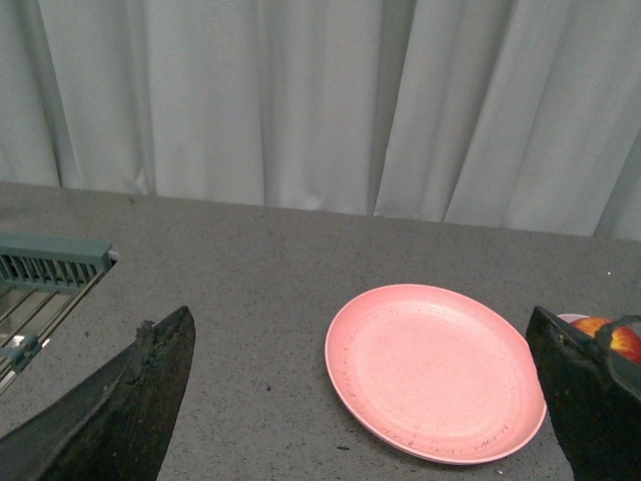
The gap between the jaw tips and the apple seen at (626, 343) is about 16.7 inches.
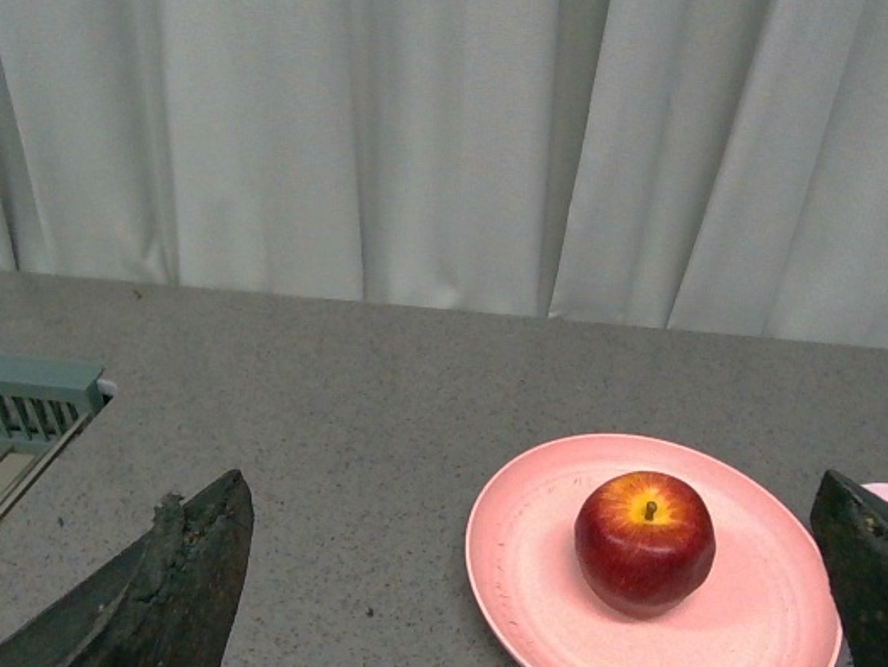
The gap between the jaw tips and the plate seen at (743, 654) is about 14.1 inches.
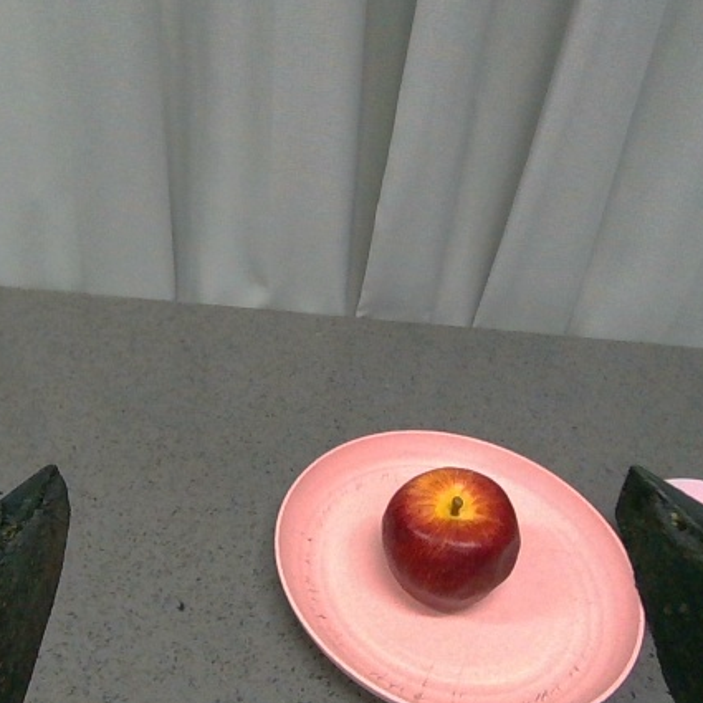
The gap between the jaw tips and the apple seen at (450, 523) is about 11.7 inches.
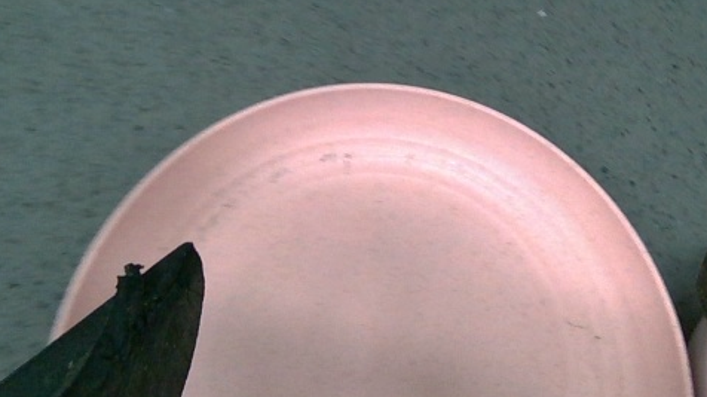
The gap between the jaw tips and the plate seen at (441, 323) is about 5.7 inches.
